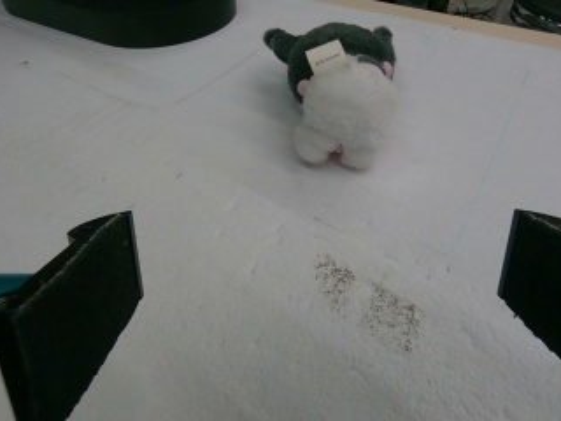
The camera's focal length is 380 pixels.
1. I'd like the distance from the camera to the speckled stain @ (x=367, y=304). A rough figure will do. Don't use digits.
One hundred sixty-two millimetres
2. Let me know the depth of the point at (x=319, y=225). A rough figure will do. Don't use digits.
One hundred ninety-two millimetres
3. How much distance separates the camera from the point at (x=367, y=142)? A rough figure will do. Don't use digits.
One hundred ninety-seven millimetres
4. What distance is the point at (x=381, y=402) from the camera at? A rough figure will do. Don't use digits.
One hundred thirty-six millimetres
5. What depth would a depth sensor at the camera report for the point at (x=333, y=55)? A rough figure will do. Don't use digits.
One hundred eighty-eight millimetres
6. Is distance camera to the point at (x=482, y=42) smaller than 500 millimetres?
Yes
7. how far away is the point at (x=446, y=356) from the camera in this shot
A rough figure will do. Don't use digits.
One hundred forty-six millimetres
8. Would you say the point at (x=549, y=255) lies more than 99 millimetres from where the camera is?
No
